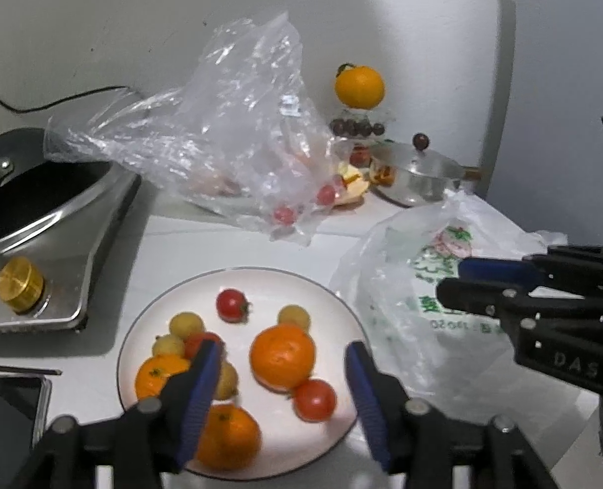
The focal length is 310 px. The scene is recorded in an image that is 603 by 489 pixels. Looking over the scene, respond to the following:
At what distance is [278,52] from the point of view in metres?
0.318

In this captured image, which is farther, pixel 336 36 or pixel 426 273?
pixel 336 36

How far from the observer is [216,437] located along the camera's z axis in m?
0.130

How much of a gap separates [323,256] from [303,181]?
96mm

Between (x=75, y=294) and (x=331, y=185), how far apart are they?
0.330m

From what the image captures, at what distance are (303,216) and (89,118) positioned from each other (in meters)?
0.342

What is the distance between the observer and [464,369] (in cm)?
21.7

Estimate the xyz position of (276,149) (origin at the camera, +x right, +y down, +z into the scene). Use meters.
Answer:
(-0.028, -0.115, 0.352)

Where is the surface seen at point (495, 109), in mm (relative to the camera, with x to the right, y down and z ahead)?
(640, -454, 778)

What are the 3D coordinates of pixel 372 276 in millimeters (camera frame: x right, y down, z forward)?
(57, 25, 238)

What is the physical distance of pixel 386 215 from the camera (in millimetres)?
431

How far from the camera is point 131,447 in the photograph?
0.171 feet

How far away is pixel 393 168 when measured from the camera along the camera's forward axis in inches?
16.76

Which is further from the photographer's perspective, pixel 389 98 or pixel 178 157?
pixel 389 98

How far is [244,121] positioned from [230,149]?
3.5cm

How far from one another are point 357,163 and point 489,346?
396 millimetres

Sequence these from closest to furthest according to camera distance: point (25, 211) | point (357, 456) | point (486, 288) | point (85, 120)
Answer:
1. point (486, 288)
2. point (357, 456)
3. point (25, 211)
4. point (85, 120)

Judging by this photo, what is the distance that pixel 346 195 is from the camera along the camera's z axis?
420 millimetres

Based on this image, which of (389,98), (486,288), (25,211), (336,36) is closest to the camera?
(486,288)

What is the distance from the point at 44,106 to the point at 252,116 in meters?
0.465

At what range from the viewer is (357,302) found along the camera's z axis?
0.269 metres

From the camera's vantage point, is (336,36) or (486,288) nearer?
(486,288)

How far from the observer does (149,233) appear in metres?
0.365
